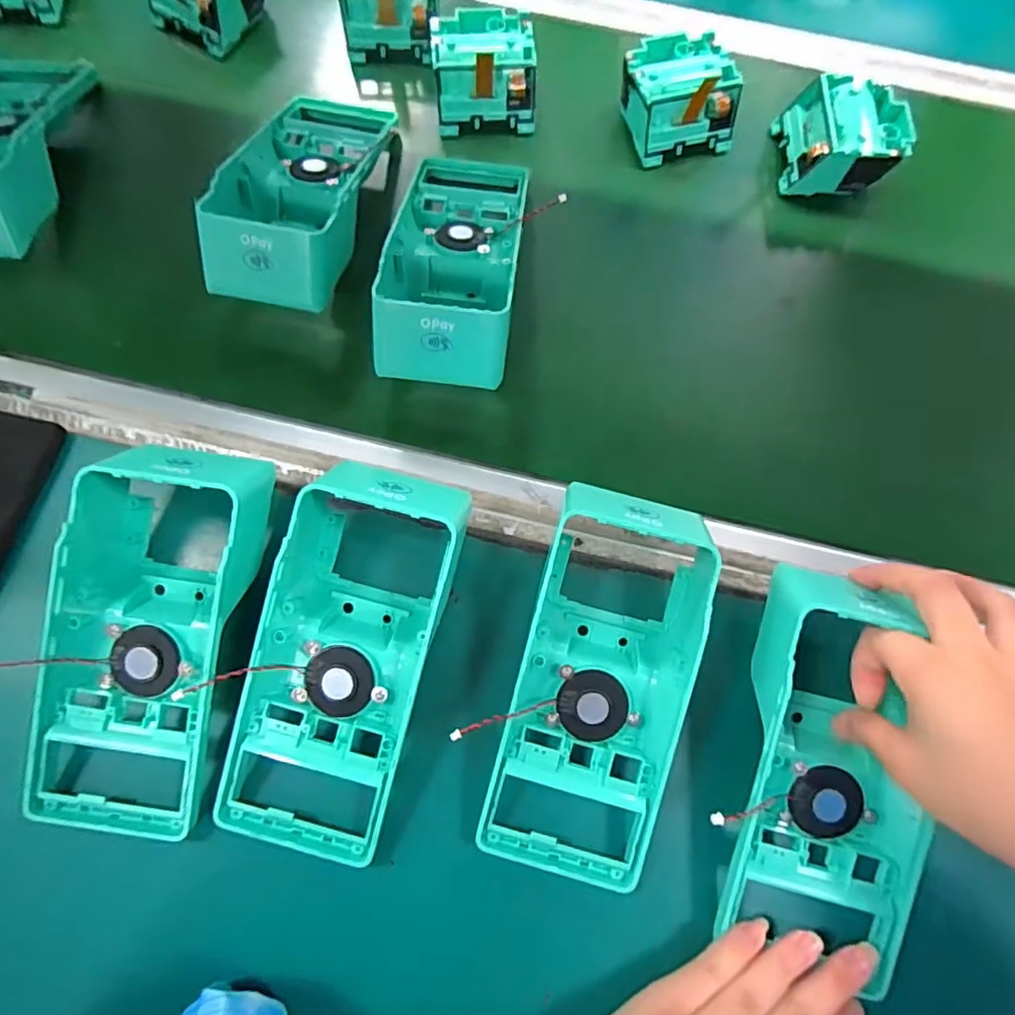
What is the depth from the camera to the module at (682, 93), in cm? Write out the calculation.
Edge pixels: (656, 35), (655, 168)
Physical size parallel to the image plane ≈ 10.1 cm
Size in pixels = √((656 − 655)² + (168 − 35)²) = 133 px
Focal length ≈ 570 px
Distance from the camera = focal length × physical size / size in pixels = 570 × 10.1 / 133 = 43.3 cm
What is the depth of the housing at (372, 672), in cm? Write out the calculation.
Edge pixels: (393, 470), (284, 848)
Physical size parallel to the image plane ≈ 19.3 cm
Size in pixels = √((393 − 284)² + (848 − 470)²) = 393 px
Distance from the camera = focal length × physical size / size in pixels = 570 × 19.3 / 393 = 28.0 cm
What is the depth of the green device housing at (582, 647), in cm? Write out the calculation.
Edge pixels: (652, 501), (556, 874)
Physical size parallel to the image plane ≈ 18.9 cm
Size in pixels = √((652 − 556)² + (874 − 501)²) = 385 px
Distance from the camera = focal length × physical size / size in pixels = 570 × 18.9 / 385 = 28.0 cm
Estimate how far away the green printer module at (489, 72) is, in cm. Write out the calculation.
Edge pixels: (479, 7), (479, 130)
Physical size parallel to the image plane ≈ 9.4 cm
Size in pixels = 130 − 7 = 123 px
Distance from the camera = focal length × physical size / size in pixels = 570 × 9.4 / 123 = 43.6 cm
